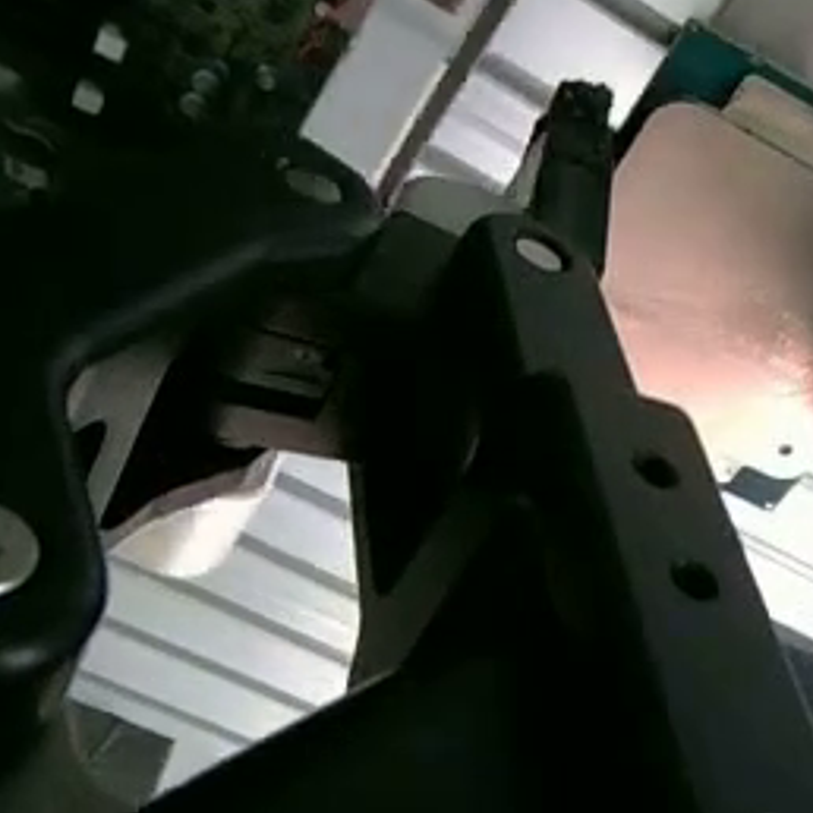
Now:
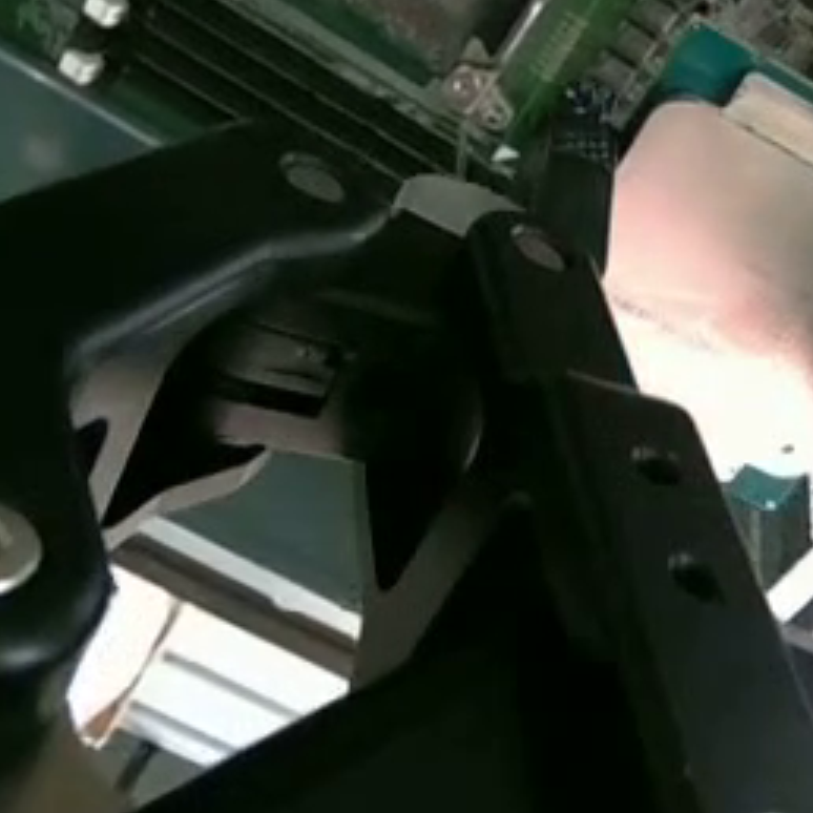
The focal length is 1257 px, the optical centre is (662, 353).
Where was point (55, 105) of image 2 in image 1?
out of view
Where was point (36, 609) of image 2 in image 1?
on the gripper
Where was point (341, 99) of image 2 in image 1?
out of view
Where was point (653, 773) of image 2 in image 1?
on the gripper
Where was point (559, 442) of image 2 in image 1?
on the gripper
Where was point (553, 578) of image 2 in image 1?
on the gripper
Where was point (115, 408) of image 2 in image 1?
on the gripper
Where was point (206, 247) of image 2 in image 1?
on the gripper
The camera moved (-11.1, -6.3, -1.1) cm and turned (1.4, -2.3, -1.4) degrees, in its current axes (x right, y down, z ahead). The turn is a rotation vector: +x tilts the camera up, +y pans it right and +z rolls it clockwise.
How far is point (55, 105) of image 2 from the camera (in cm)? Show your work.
In image 1: out of view, so can't triangulate
Estimated depth: about 36.1 cm
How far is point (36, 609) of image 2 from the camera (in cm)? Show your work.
In image 1: it moves with the camera, so can't triangulate
Estimated depth: about 6.2 cm
